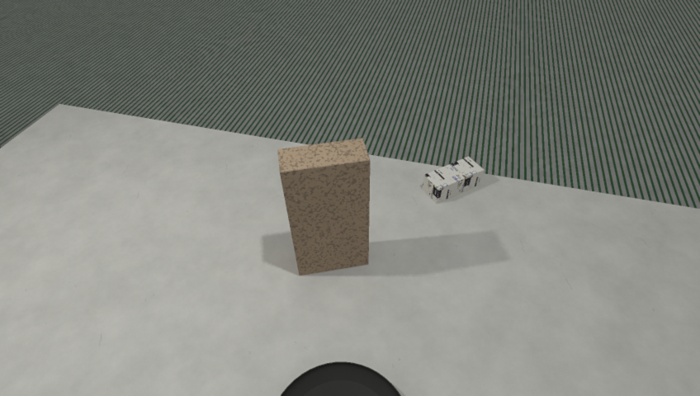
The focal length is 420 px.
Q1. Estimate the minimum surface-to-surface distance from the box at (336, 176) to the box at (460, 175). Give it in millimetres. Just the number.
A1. 154

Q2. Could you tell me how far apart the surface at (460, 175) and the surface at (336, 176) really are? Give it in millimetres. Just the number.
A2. 307

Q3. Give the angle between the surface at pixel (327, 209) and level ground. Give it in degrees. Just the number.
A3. 90

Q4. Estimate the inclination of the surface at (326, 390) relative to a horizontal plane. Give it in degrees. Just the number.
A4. 0

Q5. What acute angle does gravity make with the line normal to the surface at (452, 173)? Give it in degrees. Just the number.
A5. 0

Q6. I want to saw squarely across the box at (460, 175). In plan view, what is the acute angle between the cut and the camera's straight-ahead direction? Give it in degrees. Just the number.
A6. 29

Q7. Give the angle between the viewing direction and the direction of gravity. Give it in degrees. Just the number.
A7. 44

